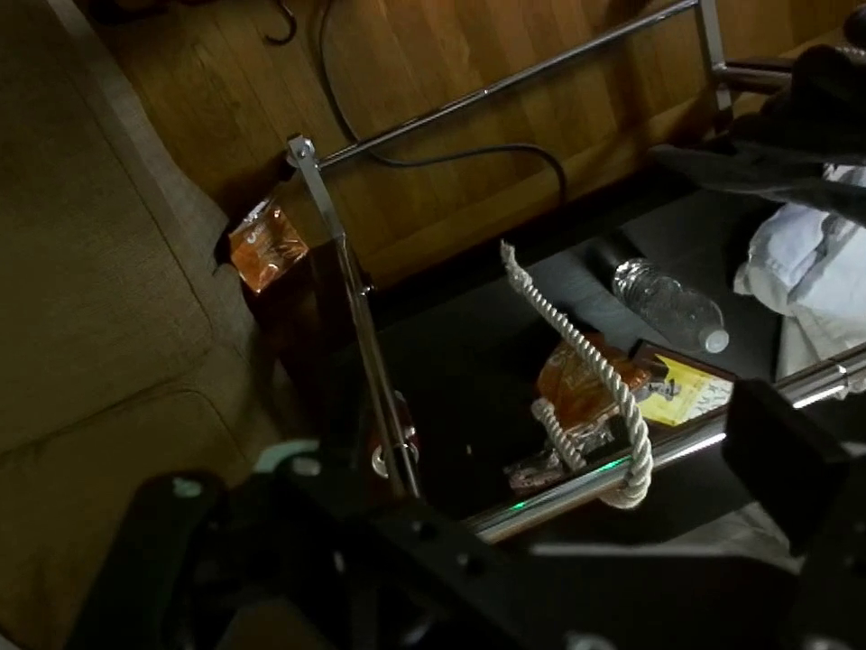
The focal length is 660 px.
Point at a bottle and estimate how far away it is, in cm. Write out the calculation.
Position in the image: (671, 305)
Edges: (655, 329), (687, 286)
Apparent span = √((687 − 655)² + (329 − 286)²) = 54 px
Actual span ≈ 5.9 cm
Depth = focal length × actual span / apparent span = 660 × 5.9 / 54 = 72.1 cm
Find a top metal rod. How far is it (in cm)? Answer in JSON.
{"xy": [631, 28], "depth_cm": 109.9}
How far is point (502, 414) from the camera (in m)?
0.905
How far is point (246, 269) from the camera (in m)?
1.146
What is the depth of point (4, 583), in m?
0.845
